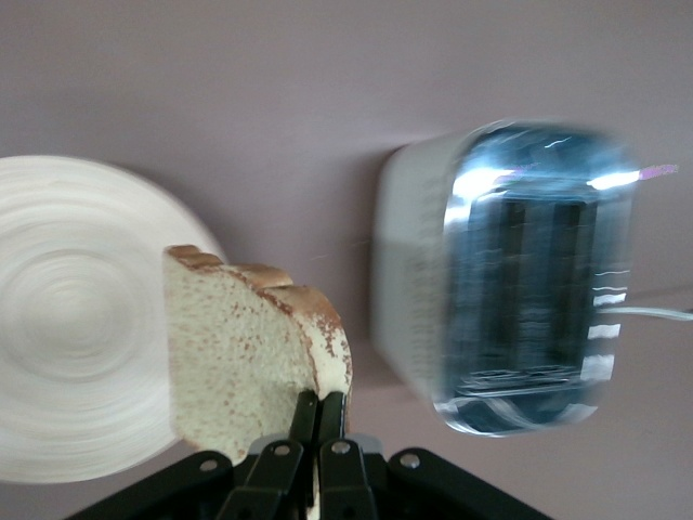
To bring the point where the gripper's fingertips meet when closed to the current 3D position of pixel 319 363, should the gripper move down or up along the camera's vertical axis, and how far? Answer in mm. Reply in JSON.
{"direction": "up", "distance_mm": 24}

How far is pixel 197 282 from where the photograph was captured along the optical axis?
0.192 meters

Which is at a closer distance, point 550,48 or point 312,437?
point 312,437

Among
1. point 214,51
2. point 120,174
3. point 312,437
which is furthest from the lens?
point 214,51

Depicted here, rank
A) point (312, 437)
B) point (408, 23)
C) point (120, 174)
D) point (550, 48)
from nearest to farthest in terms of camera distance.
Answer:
point (312, 437), point (120, 174), point (408, 23), point (550, 48)

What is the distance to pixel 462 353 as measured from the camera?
12.21 inches

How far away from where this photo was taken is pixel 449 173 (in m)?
0.303

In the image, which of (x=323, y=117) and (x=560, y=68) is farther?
(x=560, y=68)

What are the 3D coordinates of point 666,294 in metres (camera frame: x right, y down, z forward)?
(0.447, 0.046, 0.585)

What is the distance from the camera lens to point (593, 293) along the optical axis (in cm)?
33.9

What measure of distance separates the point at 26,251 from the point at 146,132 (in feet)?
0.507

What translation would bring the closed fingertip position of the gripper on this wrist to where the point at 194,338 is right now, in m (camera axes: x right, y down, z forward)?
(-0.062, -0.023, 0.034)

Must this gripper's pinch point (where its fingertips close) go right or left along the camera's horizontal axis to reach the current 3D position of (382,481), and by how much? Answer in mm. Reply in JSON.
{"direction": "right", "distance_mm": 20}

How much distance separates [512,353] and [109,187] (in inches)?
14.71

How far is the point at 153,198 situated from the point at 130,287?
0.094 metres

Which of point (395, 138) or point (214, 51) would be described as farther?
point (395, 138)

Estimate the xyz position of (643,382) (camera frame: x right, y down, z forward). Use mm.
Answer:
(428, 176, 603)

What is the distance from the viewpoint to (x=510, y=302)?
0.333 metres

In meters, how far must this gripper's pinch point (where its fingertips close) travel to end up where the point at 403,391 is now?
0.365

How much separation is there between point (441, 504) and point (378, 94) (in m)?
0.416

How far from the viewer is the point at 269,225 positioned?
0.437 metres

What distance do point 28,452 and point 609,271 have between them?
0.556 metres

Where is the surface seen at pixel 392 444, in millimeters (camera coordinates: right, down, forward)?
(54, 227, 517)

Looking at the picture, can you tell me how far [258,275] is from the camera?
0.576 ft

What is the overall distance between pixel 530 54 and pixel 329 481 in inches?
20.36

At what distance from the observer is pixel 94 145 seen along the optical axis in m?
0.390

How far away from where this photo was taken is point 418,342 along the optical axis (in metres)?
0.353
